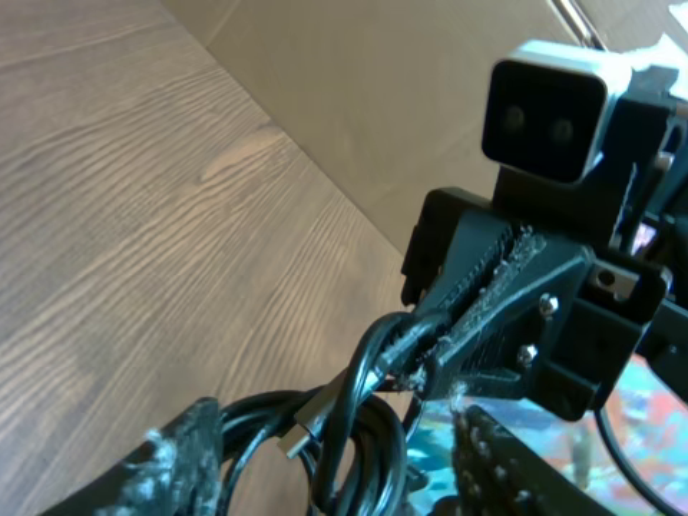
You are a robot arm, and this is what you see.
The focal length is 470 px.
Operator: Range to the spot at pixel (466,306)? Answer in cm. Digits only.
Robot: 15.7
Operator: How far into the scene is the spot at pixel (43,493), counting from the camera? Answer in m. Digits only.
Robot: 0.319
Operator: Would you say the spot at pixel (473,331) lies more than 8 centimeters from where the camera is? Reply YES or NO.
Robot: YES.
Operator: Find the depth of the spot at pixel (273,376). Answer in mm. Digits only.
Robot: 515
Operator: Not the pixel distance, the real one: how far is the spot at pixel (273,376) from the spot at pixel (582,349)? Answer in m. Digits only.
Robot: 0.387
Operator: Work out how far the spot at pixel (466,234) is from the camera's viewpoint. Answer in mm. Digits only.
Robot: 177
